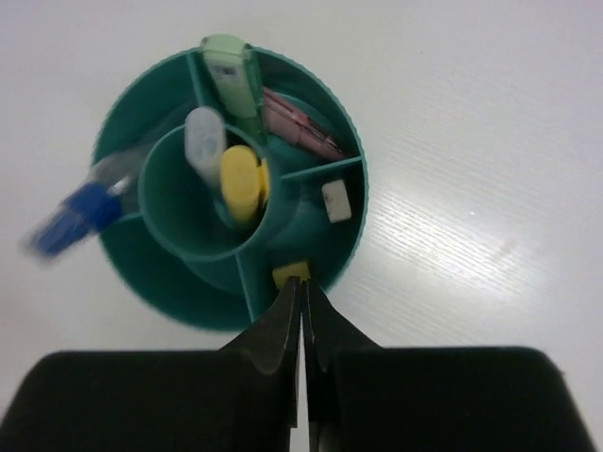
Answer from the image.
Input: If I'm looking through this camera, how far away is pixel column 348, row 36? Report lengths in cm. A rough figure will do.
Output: 27 cm
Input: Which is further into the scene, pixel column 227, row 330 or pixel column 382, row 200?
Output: pixel column 382, row 200
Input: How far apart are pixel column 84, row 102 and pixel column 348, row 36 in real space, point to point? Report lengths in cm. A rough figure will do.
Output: 21 cm
